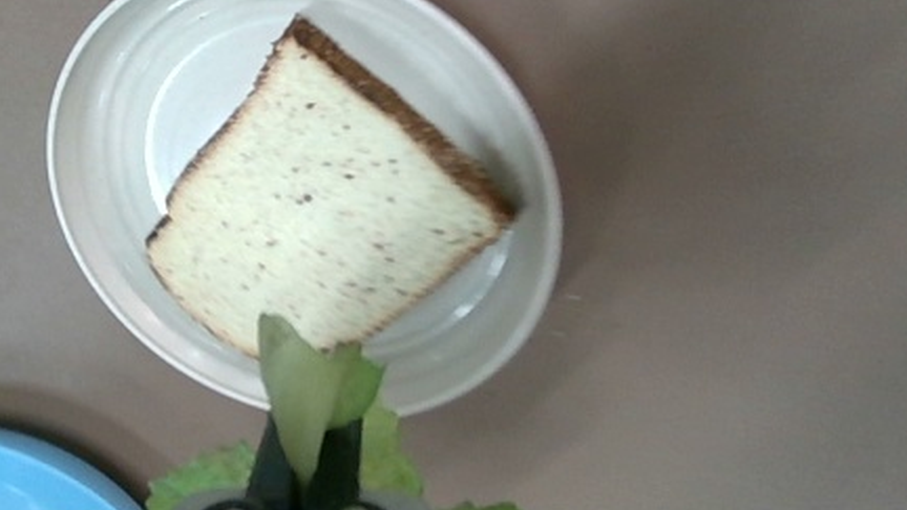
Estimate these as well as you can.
Prompt: Planning a pinch grasp on the bread near x=328, y=208: how wide is it, in centimeters? Return JSON.
Response: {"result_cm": 10.1}

